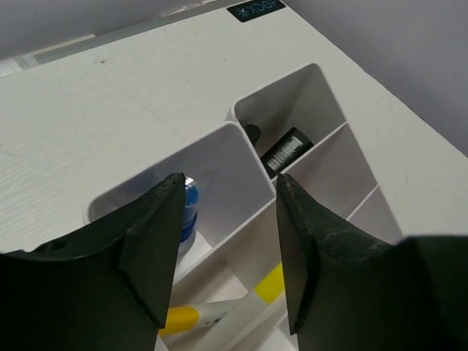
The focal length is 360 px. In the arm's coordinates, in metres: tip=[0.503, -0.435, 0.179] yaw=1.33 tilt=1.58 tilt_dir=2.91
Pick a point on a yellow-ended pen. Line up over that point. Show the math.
Yellow-ended pen: pixel (184, 317)
Going straight down, the gripper lands at: (194, 240)
Offset right in the image: about 0.002 m
Offset up in the image: about -0.034 m
Image right, in the arm's axes = (cos(yaw), sin(yaw)) = (cos(1.33), sin(1.33)) = (0.238, 0.971)
Image up, in the arm's axes = (-sin(yaw), cos(yaw)) = (-0.971, 0.238)
Move = offset right * image right + offset up * image up = 0.002 * (0.238, 0.971) + (-0.034) * (-0.971, 0.238) = (0.033, -0.006) m
Target = tip + move = (0.503, -0.435) + (0.033, -0.006) = (0.536, -0.441) m
Distance to move = sqrt(0.033^2 + (-0.006)^2) = 0.034 m
Lined up before moving (within 0.02 m)? 0.034 >= 0.02, so no
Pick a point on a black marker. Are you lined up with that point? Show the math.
Black marker: pixel (286, 152)
Going straight down, the gripper lands at: (194, 240)
Offset right in the image: about 0.073 m
Offset up in the image: about 0.098 m
Image right, in the arm's axes = (cos(yaw), sin(yaw)) = (cos(1.33), sin(1.33)) = (0.238, 0.971)
Image up, in the arm's axes = (-sin(yaw), cos(yaw)) = (-0.971, 0.238)
Move = offset right * image right + offset up * image up = 0.073 * (0.238, 0.971) + 0.098 * (-0.971, 0.238) = (-0.078, 0.094) m
Target = tip + move = (0.503, -0.435) + (-0.078, 0.094) = (0.425, -0.341) m
Distance to move = sqrt((-0.078)^2 + 0.094^2) = 0.122 m
Lined up (within 0.02 m)? 0.122 >= 0.02, so no
